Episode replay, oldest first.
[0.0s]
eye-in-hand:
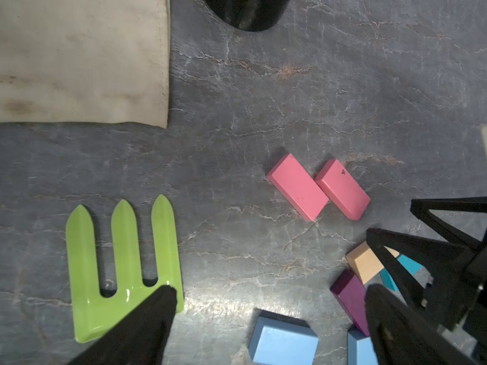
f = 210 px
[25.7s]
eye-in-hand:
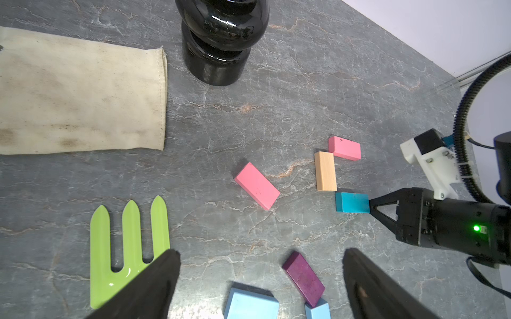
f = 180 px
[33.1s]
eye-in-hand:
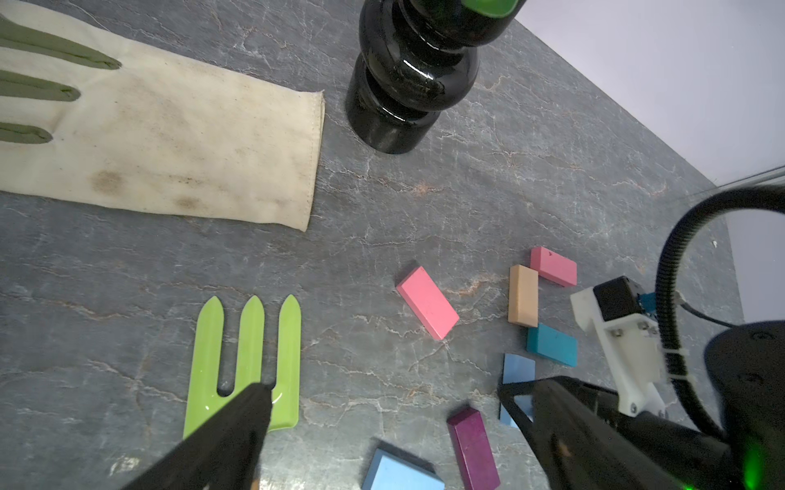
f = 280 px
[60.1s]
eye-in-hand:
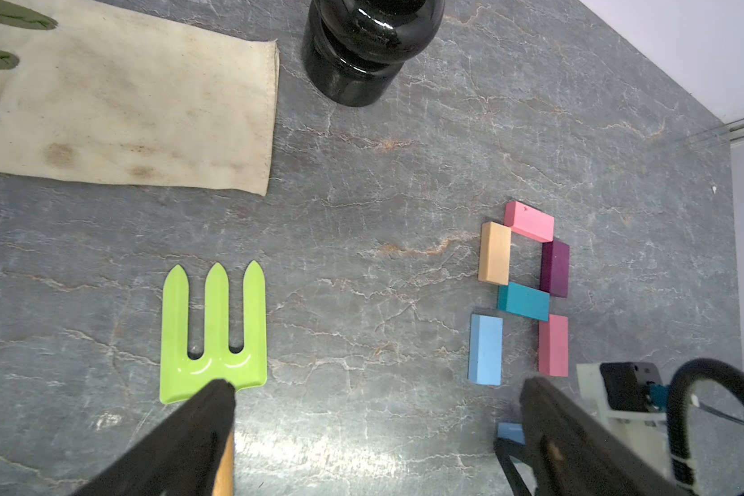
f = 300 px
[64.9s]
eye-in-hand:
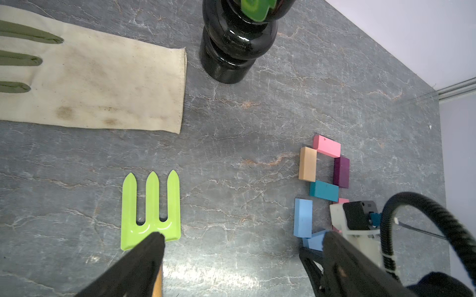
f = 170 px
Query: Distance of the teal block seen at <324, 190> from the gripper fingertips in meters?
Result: 0.28 metres
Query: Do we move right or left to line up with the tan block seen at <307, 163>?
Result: right
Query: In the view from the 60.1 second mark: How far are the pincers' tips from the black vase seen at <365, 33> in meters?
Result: 0.21 metres
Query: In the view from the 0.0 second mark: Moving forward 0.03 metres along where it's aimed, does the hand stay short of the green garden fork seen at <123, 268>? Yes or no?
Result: yes
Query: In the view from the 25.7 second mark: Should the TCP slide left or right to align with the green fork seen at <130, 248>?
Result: left
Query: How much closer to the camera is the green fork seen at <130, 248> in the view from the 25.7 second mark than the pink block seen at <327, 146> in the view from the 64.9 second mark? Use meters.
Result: 0.16 metres
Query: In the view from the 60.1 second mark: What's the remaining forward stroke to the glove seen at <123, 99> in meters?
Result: 0.17 metres
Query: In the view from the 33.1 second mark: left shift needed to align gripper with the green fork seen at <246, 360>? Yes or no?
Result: yes
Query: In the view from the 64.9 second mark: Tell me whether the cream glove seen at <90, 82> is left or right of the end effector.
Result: left
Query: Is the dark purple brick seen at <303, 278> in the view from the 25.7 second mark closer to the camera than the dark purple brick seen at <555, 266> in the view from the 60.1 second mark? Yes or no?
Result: yes
